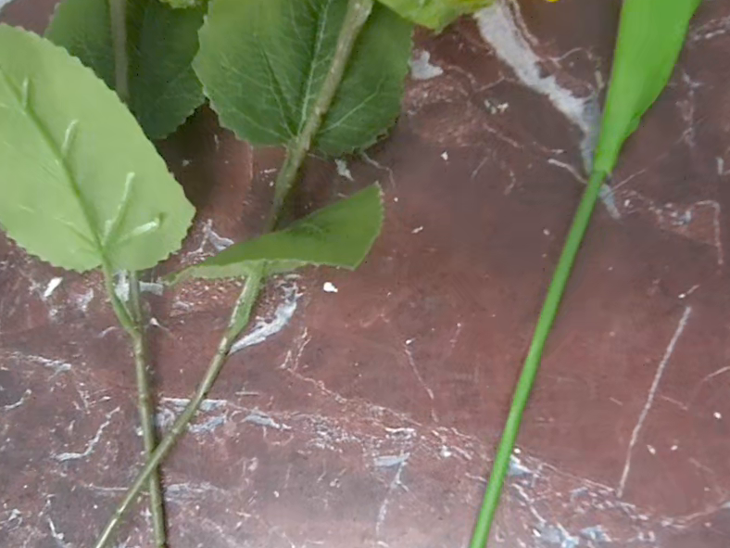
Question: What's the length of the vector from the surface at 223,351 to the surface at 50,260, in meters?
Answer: 0.073 meters

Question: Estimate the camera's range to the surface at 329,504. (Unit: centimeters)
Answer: 22.8 centimeters

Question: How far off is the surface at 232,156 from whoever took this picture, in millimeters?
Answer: 245 millimeters

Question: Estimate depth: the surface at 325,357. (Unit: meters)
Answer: 0.231 meters

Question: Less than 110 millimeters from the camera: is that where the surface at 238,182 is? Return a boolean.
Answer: false

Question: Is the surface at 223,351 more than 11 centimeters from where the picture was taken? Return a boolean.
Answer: true

